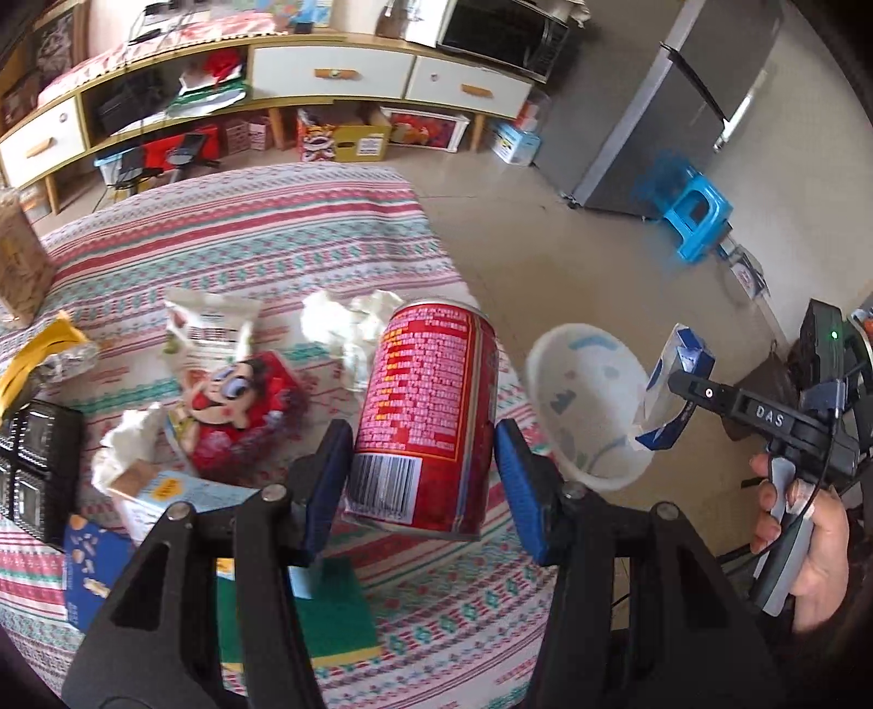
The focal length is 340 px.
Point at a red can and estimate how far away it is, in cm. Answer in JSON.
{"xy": [425, 432], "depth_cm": 9.8}
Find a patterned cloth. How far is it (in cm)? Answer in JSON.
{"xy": [459, 614], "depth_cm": 16.3}
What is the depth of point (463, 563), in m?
0.18
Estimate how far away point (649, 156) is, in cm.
97.0
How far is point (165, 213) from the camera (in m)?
0.26
